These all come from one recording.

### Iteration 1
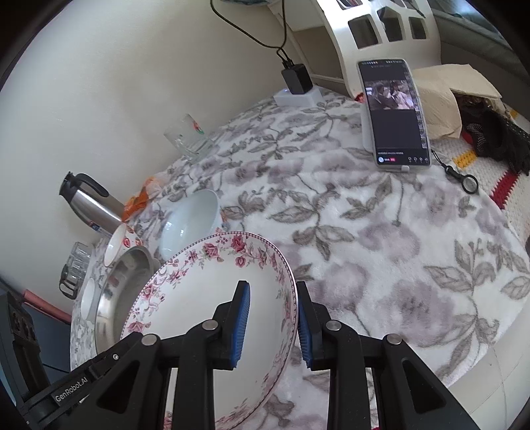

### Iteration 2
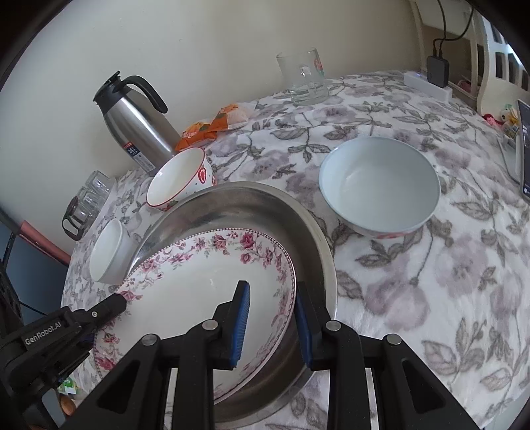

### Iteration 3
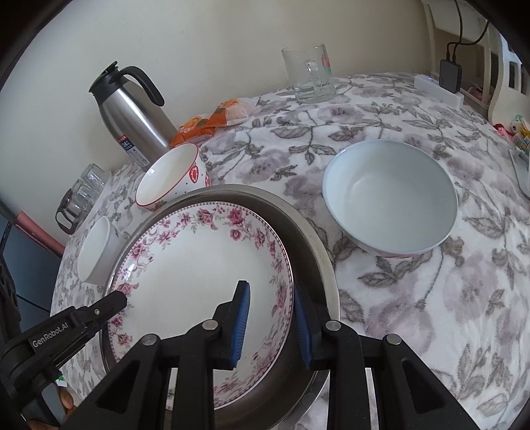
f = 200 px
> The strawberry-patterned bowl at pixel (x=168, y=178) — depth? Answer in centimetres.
About 29.9 cm
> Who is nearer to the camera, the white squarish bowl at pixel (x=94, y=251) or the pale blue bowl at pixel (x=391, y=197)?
The pale blue bowl
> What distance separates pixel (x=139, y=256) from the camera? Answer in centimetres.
About 19.0 cm
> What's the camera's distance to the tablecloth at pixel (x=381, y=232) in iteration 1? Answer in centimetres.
About 18.9 cm
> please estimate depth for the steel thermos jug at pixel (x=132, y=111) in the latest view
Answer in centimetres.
About 29.4 cm
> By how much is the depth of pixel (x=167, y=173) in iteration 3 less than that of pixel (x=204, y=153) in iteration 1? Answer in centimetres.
16.9 cm
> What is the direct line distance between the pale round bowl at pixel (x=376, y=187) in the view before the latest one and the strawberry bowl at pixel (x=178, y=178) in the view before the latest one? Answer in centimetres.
About 30.7 cm
